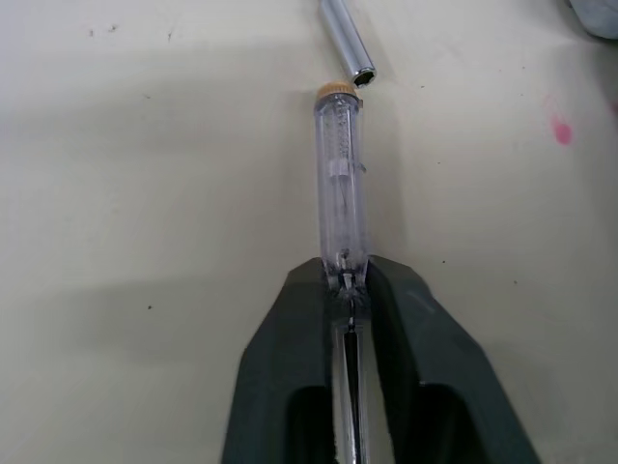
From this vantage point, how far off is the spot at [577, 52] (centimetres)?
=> About 12.9 centimetres.
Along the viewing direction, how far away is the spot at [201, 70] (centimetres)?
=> Looks like 11.7 centimetres.
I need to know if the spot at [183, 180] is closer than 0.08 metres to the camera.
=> No
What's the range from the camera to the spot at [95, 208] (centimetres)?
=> Depth: 10.3 centimetres.
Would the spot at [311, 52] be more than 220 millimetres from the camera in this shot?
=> No
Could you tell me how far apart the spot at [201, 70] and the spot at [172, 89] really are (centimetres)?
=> My estimate is 1.1 centimetres.
